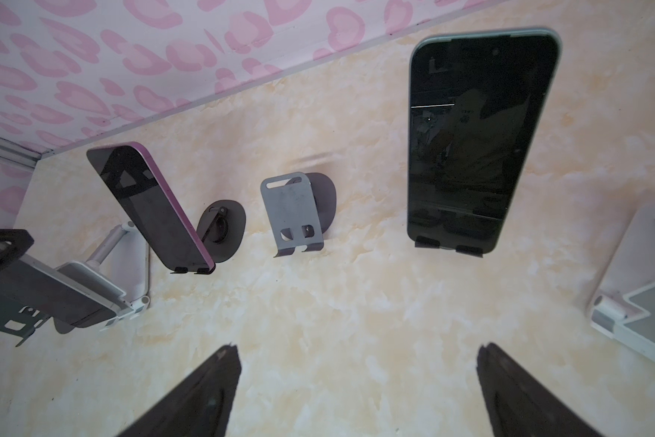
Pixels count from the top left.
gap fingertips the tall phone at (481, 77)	141mm
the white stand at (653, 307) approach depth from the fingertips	57mm
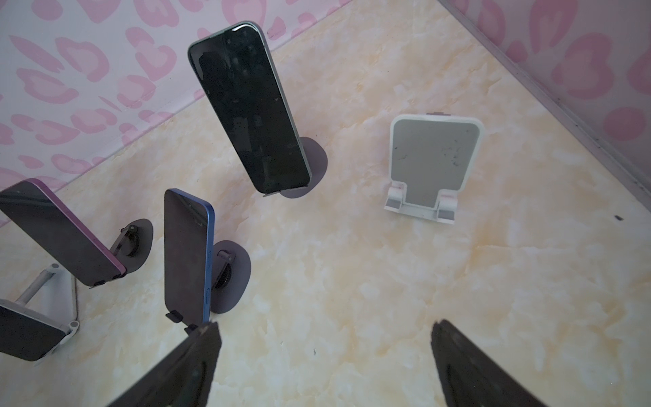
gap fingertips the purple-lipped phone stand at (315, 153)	248mm
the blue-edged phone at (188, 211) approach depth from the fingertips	144mm
